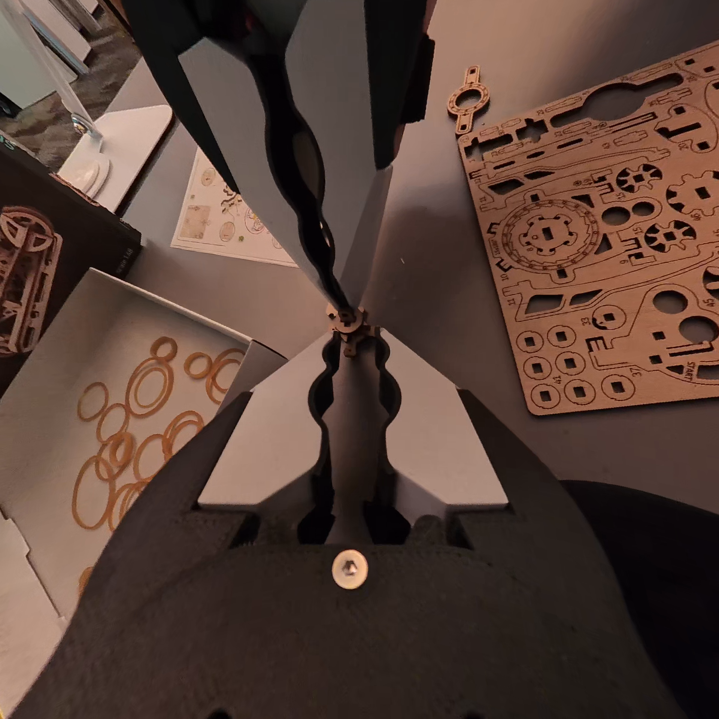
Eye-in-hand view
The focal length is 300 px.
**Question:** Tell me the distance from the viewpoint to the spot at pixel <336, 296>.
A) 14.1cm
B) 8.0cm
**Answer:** A

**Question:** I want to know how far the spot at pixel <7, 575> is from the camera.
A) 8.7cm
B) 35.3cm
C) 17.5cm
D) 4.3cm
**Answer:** C

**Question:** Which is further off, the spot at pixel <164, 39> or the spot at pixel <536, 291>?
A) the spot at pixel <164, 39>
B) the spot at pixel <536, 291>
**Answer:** B

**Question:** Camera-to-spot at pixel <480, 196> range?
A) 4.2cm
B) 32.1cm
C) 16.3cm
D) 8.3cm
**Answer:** C

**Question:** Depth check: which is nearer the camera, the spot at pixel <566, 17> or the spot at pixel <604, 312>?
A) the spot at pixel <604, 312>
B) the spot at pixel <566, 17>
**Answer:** A

